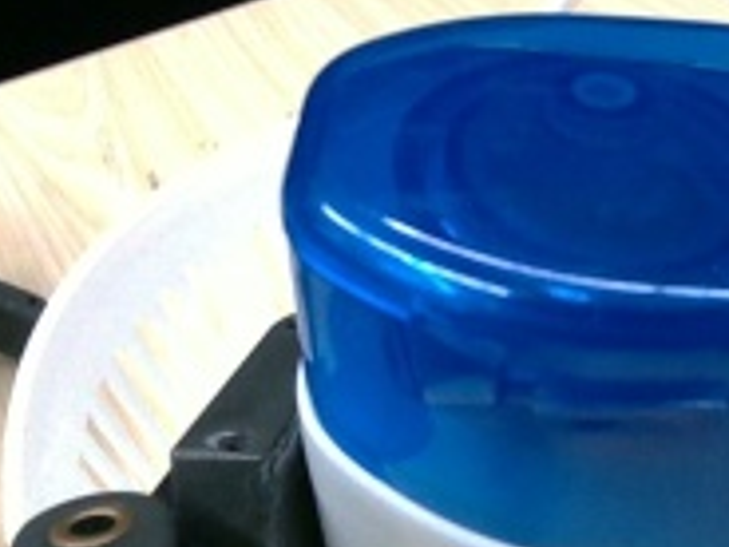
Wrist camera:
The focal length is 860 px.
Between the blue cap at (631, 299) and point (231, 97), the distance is 357 mm.
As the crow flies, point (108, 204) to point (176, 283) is 178 mm.
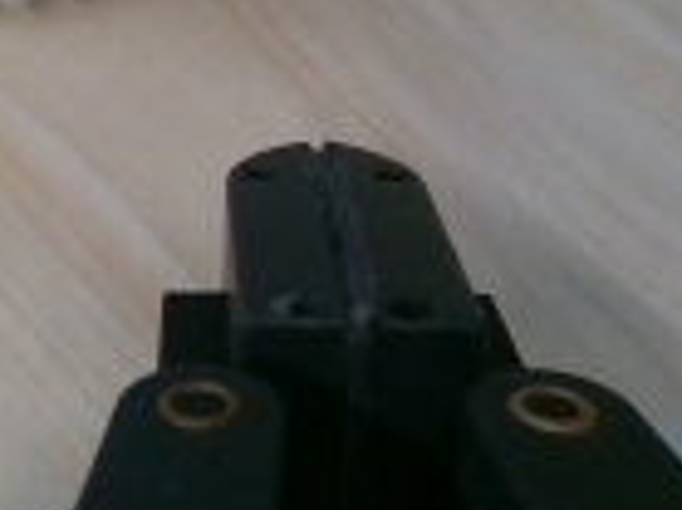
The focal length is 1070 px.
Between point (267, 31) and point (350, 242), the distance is 62 mm.
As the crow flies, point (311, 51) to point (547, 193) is 36 mm.
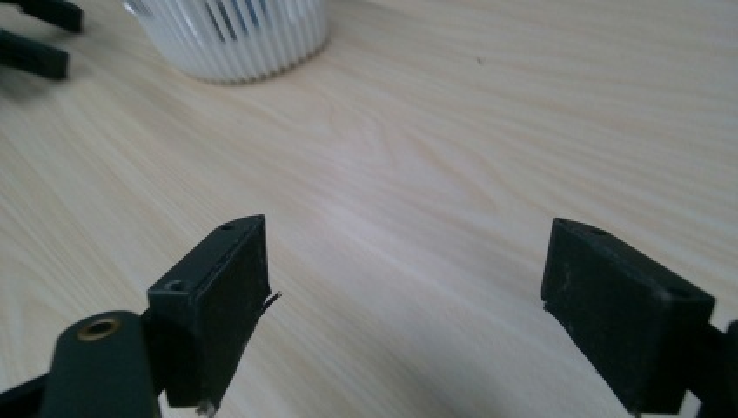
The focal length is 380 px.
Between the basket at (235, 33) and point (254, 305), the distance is 202 mm.
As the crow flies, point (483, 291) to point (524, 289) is 16 mm.
